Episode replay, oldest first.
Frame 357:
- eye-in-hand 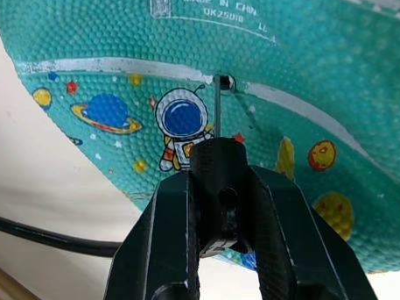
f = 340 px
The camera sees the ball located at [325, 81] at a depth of 2.5 inches.
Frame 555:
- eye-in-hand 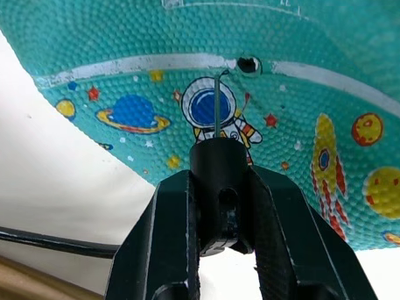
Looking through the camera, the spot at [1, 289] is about 6.8 inches away.
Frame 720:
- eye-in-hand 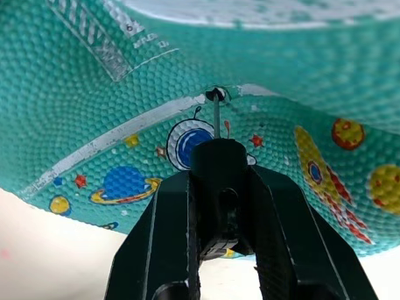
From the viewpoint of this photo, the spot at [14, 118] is 4.3 inches away.
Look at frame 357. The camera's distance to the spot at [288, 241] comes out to 2.6 inches.
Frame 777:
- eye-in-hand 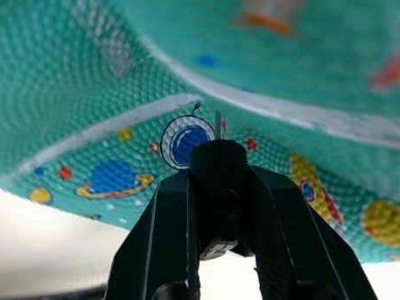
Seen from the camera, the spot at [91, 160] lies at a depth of 4.4 inches.
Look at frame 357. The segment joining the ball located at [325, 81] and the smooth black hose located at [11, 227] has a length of 6.8 inches.
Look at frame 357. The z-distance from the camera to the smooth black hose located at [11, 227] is 6.9 inches.
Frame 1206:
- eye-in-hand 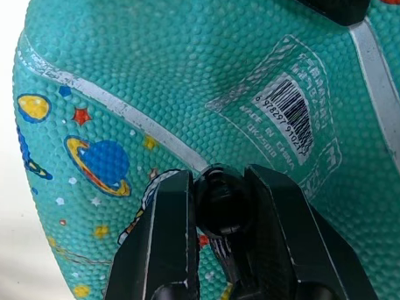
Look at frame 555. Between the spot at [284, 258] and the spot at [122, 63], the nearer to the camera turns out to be the spot at [284, 258].
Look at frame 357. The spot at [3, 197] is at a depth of 7.9 inches.
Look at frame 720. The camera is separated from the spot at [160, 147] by 4.9 inches.
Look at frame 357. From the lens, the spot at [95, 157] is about 5.0 inches away.
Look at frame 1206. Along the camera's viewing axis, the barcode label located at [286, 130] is 4.3 inches out.
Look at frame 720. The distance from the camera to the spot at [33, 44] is 3.8 inches.
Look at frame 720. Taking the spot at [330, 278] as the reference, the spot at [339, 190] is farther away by 1.2 inches.
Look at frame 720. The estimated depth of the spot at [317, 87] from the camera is 2.5 inches.
